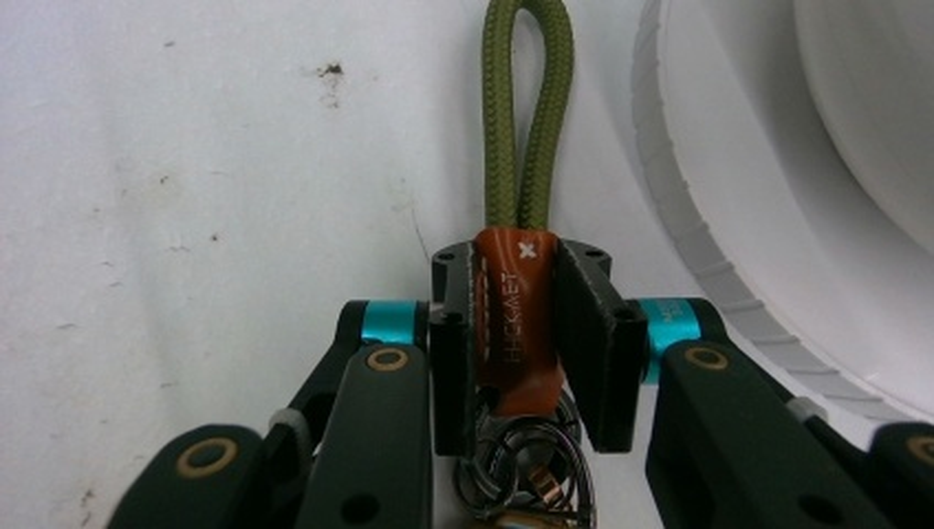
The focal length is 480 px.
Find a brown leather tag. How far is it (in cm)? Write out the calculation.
Pixel: (520, 369)
Edge pixels: (513, 231), (522, 414)
Size in the image = √((522 - 513)² + (414 - 231)²) = 183 px
True size ≈ 3.4 cm
Depth = focal length · true size / size in the image = 480 · 3.4 / 183 = 8.9 cm
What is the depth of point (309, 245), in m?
0.12
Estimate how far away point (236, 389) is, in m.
0.11
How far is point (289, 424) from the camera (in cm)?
6.3
